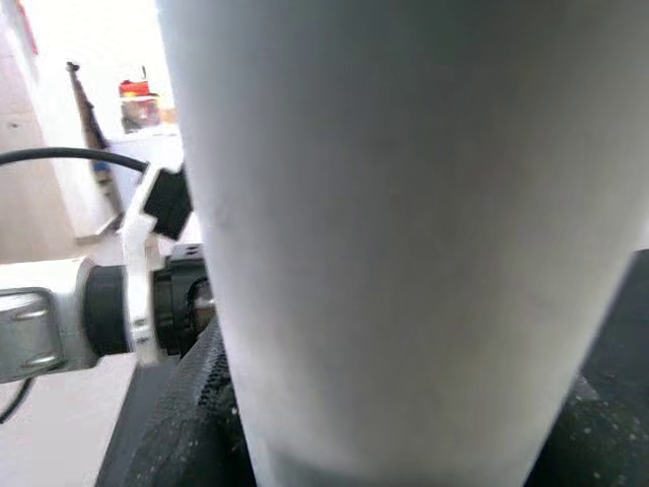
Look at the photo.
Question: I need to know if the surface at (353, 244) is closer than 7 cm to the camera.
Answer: yes

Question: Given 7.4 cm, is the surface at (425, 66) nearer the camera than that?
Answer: yes

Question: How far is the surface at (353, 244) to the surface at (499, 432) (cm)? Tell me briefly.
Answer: Somewhere around 3.9 cm.

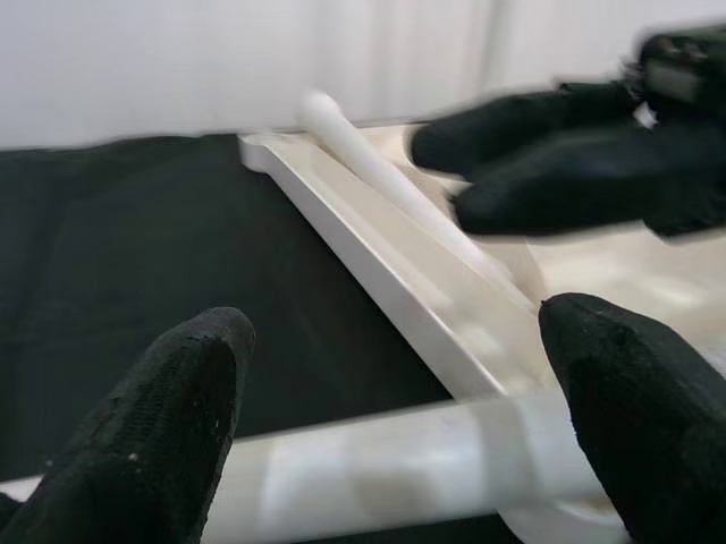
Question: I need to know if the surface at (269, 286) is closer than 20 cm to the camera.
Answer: no

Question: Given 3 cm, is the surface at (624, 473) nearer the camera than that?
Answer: no

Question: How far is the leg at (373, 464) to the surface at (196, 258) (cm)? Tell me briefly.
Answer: Somewhere around 27.6 cm.

